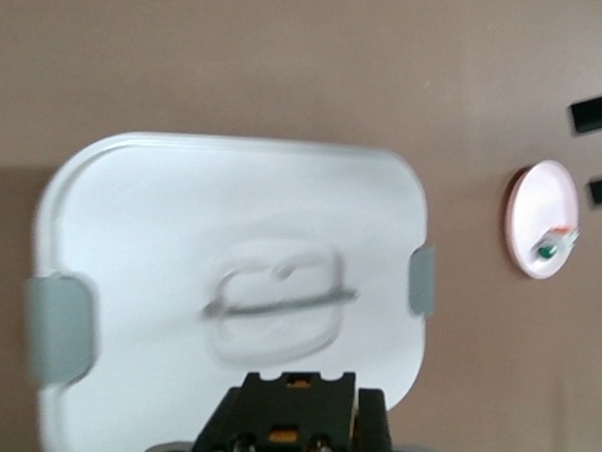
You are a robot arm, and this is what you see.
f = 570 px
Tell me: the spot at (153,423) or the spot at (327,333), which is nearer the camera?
the spot at (153,423)
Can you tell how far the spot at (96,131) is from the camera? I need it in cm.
49.8 cm
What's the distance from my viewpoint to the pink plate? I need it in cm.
87.9 cm
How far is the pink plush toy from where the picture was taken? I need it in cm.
no pink plush toy visible
